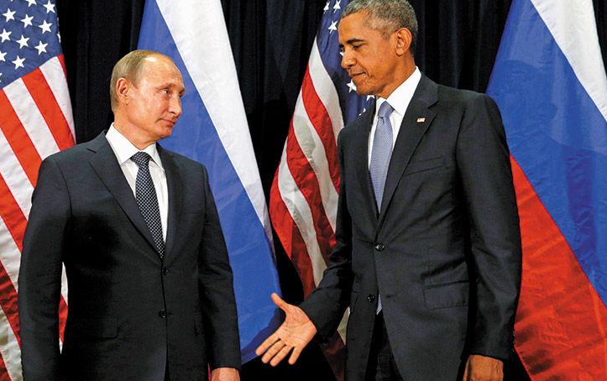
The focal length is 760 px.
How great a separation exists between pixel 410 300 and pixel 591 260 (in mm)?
1151

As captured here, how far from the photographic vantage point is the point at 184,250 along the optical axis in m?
2.08

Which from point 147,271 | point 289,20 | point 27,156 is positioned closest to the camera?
point 147,271

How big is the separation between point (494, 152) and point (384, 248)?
38 centimetres

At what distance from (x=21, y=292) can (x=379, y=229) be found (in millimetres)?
965

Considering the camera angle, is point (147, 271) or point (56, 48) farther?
point (56, 48)

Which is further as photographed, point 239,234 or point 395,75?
point 239,234

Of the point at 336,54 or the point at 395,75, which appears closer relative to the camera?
the point at 395,75

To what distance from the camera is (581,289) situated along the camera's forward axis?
9.24 ft

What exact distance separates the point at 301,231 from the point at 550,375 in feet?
3.47

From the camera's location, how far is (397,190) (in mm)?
2036

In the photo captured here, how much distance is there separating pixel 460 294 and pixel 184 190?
82cm

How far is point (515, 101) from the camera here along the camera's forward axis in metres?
2.91

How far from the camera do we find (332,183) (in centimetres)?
293

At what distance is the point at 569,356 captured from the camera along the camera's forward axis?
2799 millimetres

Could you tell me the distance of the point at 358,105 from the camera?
2.93 m

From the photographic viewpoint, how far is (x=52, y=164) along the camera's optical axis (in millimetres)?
2029

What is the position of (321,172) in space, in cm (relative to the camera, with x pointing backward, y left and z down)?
(-293, -7, -7)

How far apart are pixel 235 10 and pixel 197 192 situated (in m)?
1.42

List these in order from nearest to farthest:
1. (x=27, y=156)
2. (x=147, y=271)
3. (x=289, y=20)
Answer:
(x=147, y=271) < (x=27, y=156) < (x=289, y=20)

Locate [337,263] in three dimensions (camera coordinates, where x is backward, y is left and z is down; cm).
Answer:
(-234, -10, 22)

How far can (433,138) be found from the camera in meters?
2.05

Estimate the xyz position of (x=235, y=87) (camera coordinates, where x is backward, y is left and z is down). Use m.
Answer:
(-2.97, 0.27, -0.40)
